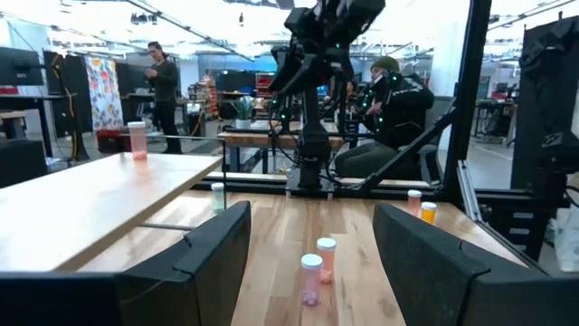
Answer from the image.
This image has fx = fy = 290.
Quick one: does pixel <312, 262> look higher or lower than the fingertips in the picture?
lower
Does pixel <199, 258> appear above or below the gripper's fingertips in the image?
below
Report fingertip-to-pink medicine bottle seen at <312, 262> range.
0.271 m
